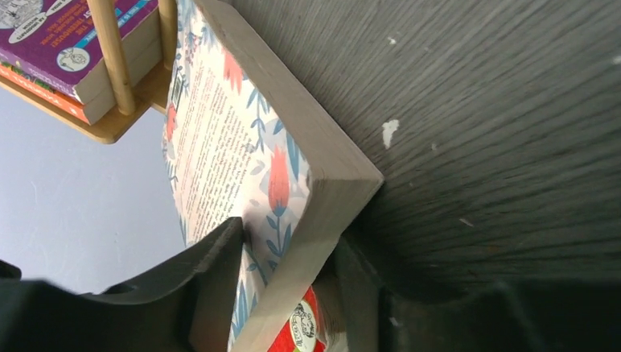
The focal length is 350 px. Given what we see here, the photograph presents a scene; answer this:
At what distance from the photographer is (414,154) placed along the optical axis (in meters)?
0.105

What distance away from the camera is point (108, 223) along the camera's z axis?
663mm

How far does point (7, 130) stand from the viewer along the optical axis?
64.9cm

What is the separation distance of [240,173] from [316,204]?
1.93 inches

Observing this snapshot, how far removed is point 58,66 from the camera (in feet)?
0.783

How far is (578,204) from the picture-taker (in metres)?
0.066

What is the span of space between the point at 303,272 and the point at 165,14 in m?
0.250

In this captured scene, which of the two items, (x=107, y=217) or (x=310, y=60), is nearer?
(x=310, y=60)

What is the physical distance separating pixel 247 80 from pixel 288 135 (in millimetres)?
40

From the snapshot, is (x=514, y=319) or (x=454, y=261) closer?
(x=514, y=319)

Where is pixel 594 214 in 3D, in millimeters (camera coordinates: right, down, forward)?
(51, 7, 64)

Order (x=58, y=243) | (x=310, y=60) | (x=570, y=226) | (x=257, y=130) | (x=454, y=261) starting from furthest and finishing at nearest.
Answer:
1. (x=58, y=243)
2. (x=310, y=60)
3. (x=257, y=130)
4. (x=454, y=261)
5. (x=570, y=226)

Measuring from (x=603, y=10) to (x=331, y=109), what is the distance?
96 millimetres

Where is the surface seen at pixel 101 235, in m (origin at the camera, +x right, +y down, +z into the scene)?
(-0.406, 0.116, 0.652)

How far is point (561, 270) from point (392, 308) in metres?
0.036

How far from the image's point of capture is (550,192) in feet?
0.232

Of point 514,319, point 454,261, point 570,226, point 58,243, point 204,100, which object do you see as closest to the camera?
point 514,319

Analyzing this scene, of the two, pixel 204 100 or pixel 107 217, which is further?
pixel 107 217

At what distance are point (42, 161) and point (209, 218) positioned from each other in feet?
2.223

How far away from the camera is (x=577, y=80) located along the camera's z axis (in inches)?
2.49

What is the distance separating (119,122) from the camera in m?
0.296

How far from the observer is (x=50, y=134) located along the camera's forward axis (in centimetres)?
67.6

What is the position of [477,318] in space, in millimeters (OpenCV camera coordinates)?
(20, 17, 42)
